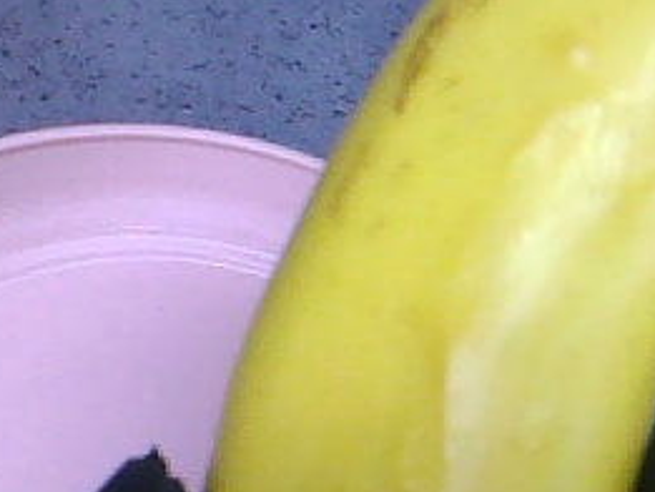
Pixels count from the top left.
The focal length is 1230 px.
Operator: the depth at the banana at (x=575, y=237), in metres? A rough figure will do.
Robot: 0.10 m.
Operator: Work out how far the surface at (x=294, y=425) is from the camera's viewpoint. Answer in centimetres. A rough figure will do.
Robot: 10 cm.
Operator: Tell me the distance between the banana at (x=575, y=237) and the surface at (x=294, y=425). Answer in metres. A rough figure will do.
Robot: 0.03 m.
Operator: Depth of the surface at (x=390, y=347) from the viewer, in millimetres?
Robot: 100 mm.
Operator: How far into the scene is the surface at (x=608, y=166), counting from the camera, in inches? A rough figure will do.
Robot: 4 in.
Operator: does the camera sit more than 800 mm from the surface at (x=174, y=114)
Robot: No.
